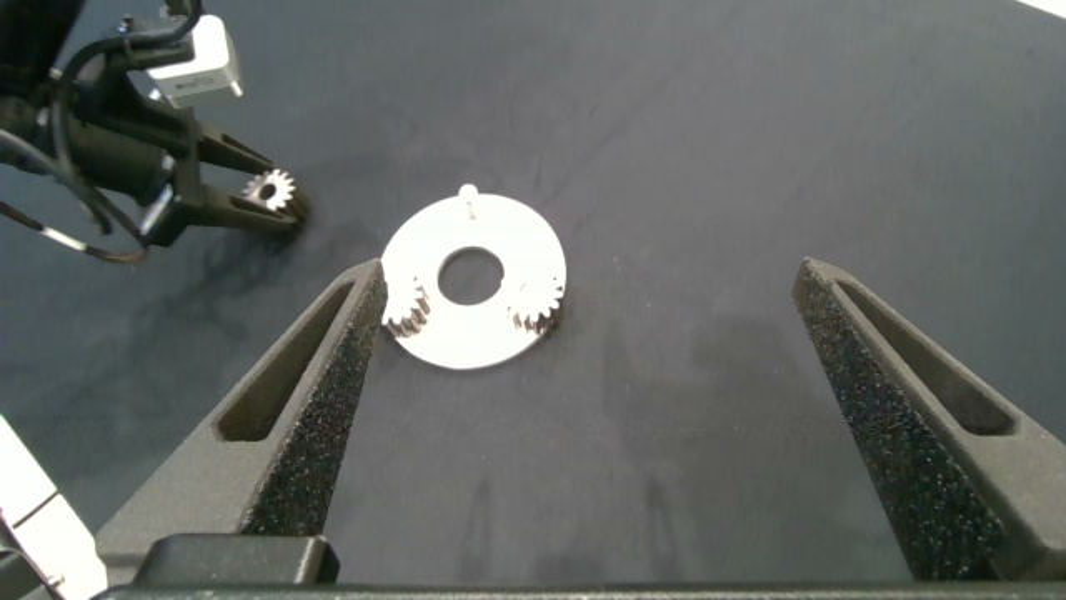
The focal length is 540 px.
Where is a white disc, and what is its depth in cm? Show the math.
Position in the image: (468, 339)
Opposite edges: (420, 286), (563, 259)
Span in pixels = sqrt((563 - 420)^2 + (286 - 259)^2) = 146 px
True span ≈ 10.5 cm
Depth = focal length * true span / span in pixels = 540 * 10.5 / 146 = 38.8 cm
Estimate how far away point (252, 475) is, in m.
0.071
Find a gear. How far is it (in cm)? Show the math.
Position in the image: (408, 300)
Opposite edges: (405, 279), (405, 335)
Span in pixels = 335 - 279 = 56 px
True span ≈ 4.0 cm
Depth = focal length * true span / span in pixels = 540 * 4.0 / 56 = 38.6 cm
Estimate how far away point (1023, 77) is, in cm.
44.3
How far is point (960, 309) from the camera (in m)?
0.366
